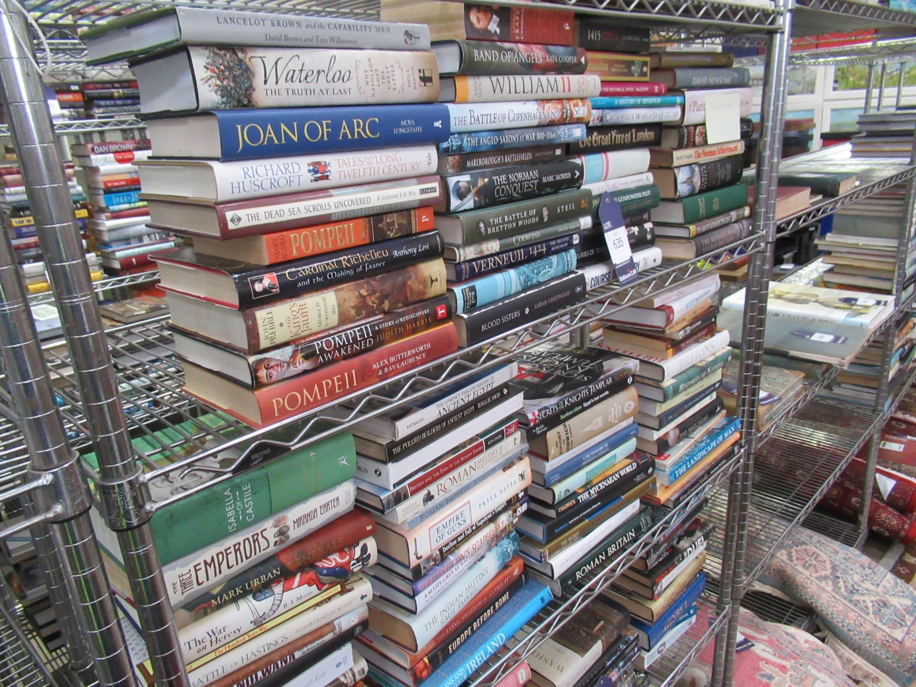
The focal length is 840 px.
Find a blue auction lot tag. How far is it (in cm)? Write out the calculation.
Position in the image: (617, 238)
Opposite edges: (605, 193), (628, 281)
Size in the image = √((628 − 605)² + (281 − 193)²) = 91 px
Physical size ≈ 10.9 cm
Distance = focal length × physical size / size in the image = 840 × 10.9 / 91 = 100.6 cm
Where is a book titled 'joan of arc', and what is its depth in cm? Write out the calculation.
Position in the image: (295, 131)
Opposite edges: (149, 137), (446, 123)
Size in the image = √((446 − 149)² + (137 − 123)²) = 297 px
Physical size ≈ 24.1 cm
Distance = focal length × physical size / size in the image = 840 × 24.1 / 297 = 68.2 cm
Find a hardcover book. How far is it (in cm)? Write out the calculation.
Position in the image: (239, 32)
Opposite edges: (80, 35), (426, 29)
Size in the image = √((426 − 80)² + (35 − 29)²) = 346 px
Physical size ≈ 26.6 cm
Distance = focal length × physical size / size in the image = 840 × 26.6 / 346 = 64.6 cm
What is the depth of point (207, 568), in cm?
70.5
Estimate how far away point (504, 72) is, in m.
0.833
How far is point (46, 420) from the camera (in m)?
0.559
